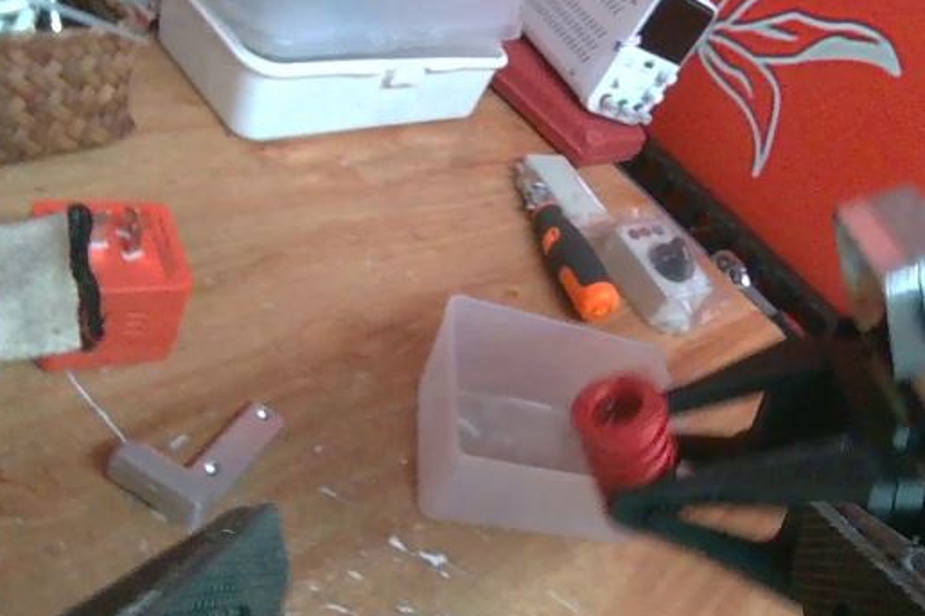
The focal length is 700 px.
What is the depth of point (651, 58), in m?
0.690
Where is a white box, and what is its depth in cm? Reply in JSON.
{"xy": [264, 99], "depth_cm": 48.9}
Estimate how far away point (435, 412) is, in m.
0.369
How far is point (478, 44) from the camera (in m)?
0.611
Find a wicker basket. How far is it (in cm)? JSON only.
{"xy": [33, 96], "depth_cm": 37.6}
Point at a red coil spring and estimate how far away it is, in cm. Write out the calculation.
Position in the image: (620, 417)
Opposite edges: (606, 379), (648, 483)
Size in the image = sqrt((648 - 606)^2 + (483 - 379)^2) = 112 px
Real size: about 3.5 cm
Distance = focal length * real size / size in the image = 700 * 3.5 / 112 = 21.9 cm
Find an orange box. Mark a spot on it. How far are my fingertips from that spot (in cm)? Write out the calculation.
Where the fingertips would meet: pixel (540, 538), depth: about 9.5 cm
Orange box: pixel (137, 257), depth: about 33.2 cm
Ahead = object depth - fingertip depth = 33.2 - 9.5 = 23.7 cm
Right of the fingertips: about -19.0 cm
Down from the fingertips: about -5.0 cm
Distance = sqrt(ahead^2 + right^2 + down^2) = sqrt(23.7^2 + (-19.0)^2 + (-5.0)^2) = 30.8 cm
